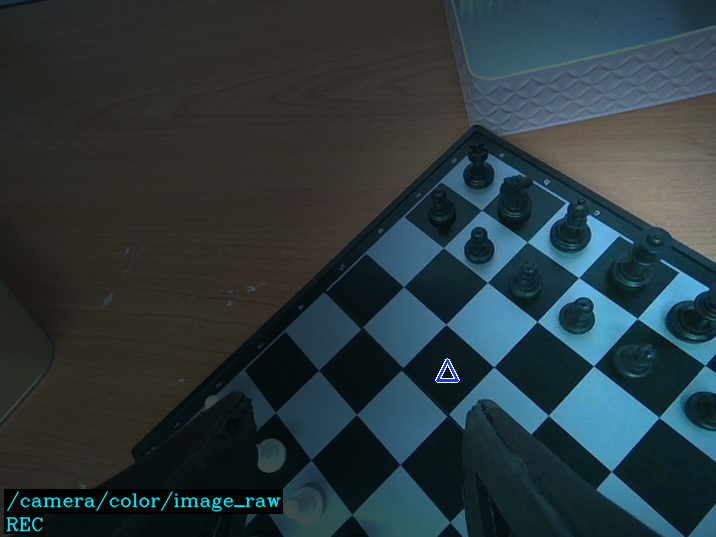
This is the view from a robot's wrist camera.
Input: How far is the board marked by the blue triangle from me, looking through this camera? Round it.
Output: 0.22 metres
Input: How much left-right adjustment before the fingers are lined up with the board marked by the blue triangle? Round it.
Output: 0.04 metres right
